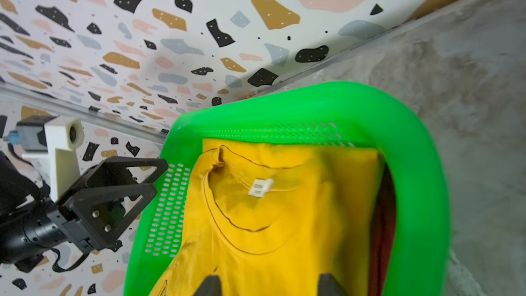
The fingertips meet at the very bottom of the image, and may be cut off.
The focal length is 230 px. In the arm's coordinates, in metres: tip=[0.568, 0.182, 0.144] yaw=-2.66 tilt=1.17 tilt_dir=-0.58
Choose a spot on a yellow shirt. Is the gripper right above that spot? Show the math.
Yellow shirt: at (267, 242)
Spot straight below the gripper: (364, 286)
Gap right in the picture ~ -0.073 m
Gap up in the picture ~ 0.028 m
Picture right, in the arm's axes = (cos(yaw), sin(yaw)) = (cos(-2.66), sin(-2.66)) = (-0.886, -0.463)
Picture up, in the arm's axes = (-sin(yaw), cos(yaw)) = (0.463, -0.886)
Move = gap right * picture right + gap up * picture up = -0.073 * (-0.886, -0.463) + 0.028 * (0.463, -0.886) = (0.078, 0.009) m
Target = tip + move = (0.568, 0.182) + (0.078, 0.009) = (0.646, 0.191) m
Distance to move = sqrt(0.078**2 + 0.009**2) = 0.079 m
Lined up (within 0.02 m)? 0.079 >= 0.02, so no
